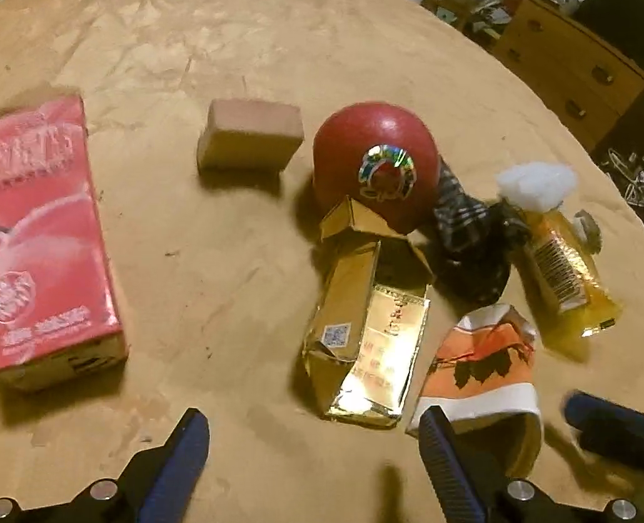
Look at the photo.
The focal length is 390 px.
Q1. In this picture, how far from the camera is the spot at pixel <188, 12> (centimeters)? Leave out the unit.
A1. 44.0

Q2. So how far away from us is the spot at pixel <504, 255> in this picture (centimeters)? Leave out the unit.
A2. 20.7

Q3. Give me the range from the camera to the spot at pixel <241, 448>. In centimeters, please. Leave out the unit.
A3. 14.0

